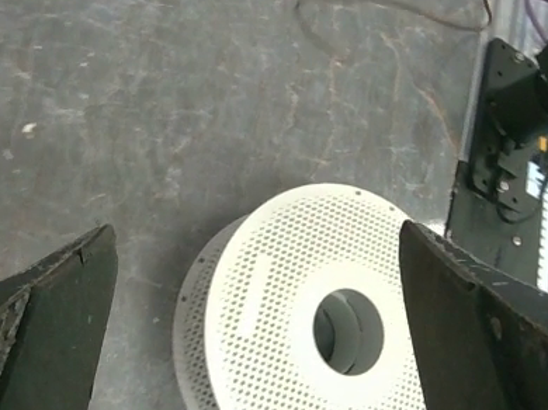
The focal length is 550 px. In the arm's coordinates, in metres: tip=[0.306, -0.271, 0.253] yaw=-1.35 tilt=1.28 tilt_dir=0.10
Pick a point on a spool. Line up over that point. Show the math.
Spool: pixel (298, 371)
Going straight down, the gripper lands at: (118, 328)
Gap right in the picture ≈ 0.100 m
Gap up in the picture ≈ -0.028 m
Picture right, in the arm's axes = (cos(yaw), sin(yaw)) = (cos(-1.35), sin(-1.35)) = (0.219, -0.976)
Picture up, in the arm's axes = (-sin(yaw), cos(yaw)) = (0.976, 0.219)
Move = gap right × picture right + gap up × picture up = 0.100 × (0.219, -0.976) + (-0.028) × (0.976, 0.219) = (-0.005, -0.104) m
Goal = tip + move = (0.306, -0.271) + (-0.005, -0.104) = (0.301, -0.375) m
Distance to move = √((-0.005)² + (-0.104)²) = 0.104 m
Lined up before moving (within 0.02 m)? 0.104 ≥ 0.02, so no
